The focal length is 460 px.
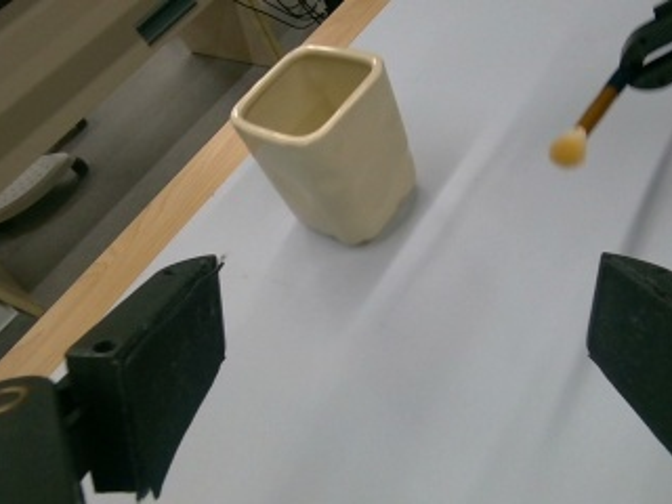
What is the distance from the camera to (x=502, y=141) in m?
0.339

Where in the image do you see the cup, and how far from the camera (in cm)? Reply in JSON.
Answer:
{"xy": [324, 141], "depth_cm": 25.0}

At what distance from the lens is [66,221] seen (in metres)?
1.596

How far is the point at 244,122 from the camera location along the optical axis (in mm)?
276

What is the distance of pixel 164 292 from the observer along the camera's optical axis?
8.1cm

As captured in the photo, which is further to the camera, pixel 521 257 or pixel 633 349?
pixel 521 257

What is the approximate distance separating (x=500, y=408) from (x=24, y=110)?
1354 millimetres

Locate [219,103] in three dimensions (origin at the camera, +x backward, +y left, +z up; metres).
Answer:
(-1.668, 0.420, 0.536)

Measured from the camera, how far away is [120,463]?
2.67 inches

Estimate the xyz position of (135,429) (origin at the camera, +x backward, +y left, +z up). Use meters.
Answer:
(-0.067, 0.029, -0.026)

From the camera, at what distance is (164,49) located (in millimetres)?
2072

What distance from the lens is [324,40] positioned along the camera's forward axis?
21.38 inches

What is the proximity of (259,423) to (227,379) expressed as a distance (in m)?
0.042

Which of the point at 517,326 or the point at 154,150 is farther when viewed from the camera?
the point at 154,150

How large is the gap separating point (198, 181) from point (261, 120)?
0.198m

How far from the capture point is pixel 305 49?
0.299 m

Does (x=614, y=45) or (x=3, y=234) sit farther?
(x=3, y=234)
